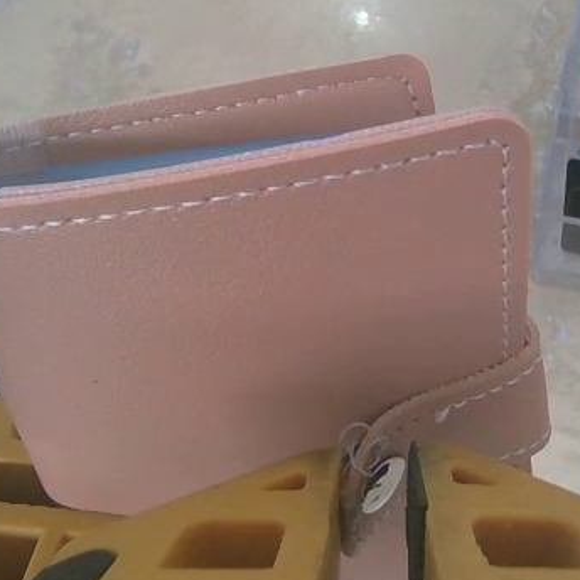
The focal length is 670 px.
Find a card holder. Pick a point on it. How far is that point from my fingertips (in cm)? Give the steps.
Where the fingertips would meet: at (381, 476), depth ≈ 9.4 cm
Card holder: at (247, 292), depth ≈ 8.1 cm
Ahead = object depth - fingertip depth = 8.1 - 9.4 = -1.3 cm
Right of the fingertips ≈ -1.6 cm
Down from the fingertips ≈ -2.7 cm
Distance = √(ahead² + right² + down²) = √((-1.3)² + (-1.6)² + (-2.7)²) = 3.4 cm
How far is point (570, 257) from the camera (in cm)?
31.7
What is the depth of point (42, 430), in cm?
9.5
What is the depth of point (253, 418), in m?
0.093
